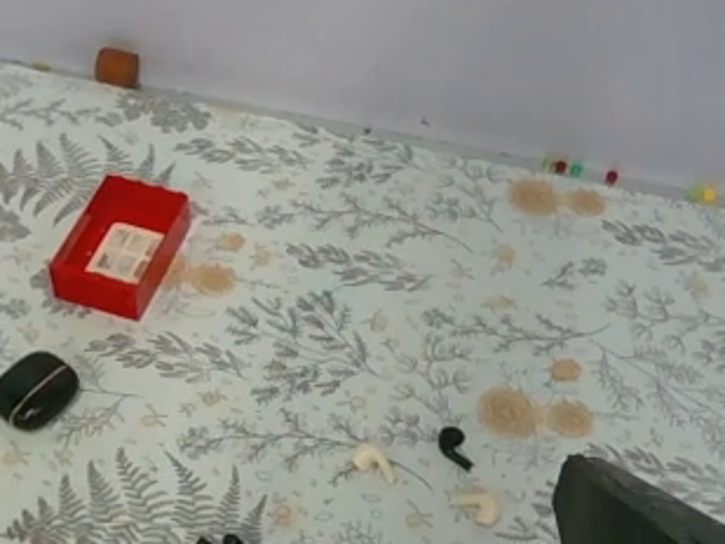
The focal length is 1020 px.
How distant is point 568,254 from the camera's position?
2.496 feet

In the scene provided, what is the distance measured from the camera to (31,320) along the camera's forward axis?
67.7 centimetres

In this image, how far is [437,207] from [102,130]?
10.73 inches

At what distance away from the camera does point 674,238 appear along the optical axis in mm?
782

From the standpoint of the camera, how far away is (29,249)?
71.8 cm

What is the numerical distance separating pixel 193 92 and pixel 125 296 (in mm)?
250

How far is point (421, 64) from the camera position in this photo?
0.800 metres

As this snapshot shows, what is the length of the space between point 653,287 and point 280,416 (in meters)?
0.291

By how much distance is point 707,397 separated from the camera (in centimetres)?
68.6

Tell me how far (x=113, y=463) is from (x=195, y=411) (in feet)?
0.206

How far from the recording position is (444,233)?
765mm

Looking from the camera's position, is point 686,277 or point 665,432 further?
point 686,277

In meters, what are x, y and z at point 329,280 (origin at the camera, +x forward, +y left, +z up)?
(0.725, 0.025, -0.007)

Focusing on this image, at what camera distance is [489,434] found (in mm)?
651

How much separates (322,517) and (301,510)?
1.3 cm

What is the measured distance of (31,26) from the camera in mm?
843

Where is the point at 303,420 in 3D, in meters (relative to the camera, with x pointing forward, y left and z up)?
(0.645, 0.038, -0.096)

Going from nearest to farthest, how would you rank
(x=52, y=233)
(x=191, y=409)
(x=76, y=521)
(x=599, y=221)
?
(x=76, y=521)
(x=191, y=409)
(x=52, y=233)
(x=599, y=221)

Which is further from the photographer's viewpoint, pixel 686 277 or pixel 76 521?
pixel 686 277

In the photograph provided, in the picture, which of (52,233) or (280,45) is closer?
(52,233)

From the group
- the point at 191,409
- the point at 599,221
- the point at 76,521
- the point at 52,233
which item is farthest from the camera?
the point at 599,221

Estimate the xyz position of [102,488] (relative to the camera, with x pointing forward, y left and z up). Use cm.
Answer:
(59.8, 15.8, -13.2)

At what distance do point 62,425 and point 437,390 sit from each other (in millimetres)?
244
